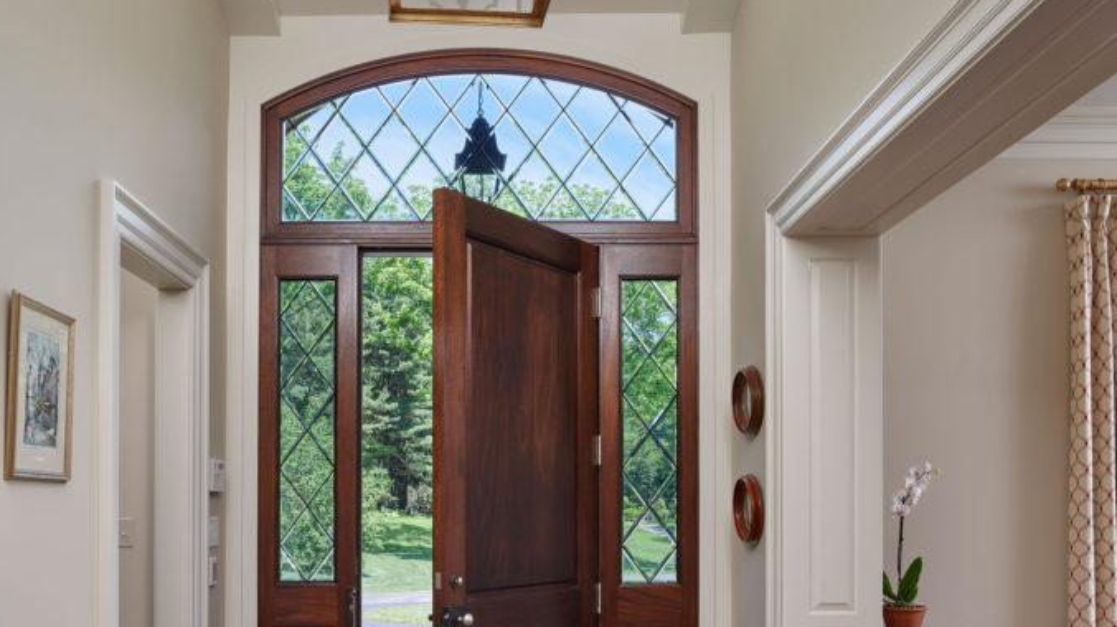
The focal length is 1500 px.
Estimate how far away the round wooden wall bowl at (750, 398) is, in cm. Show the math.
Edges: (748, 366), (748, 438)
Physical size ≈ 27.4 cm
Apparent size = 438 − 366 = 72 px
Depth = focal length × physical size ÷ apparent size = 1500 × 27.4 ÷ 72 = 570.8 cm
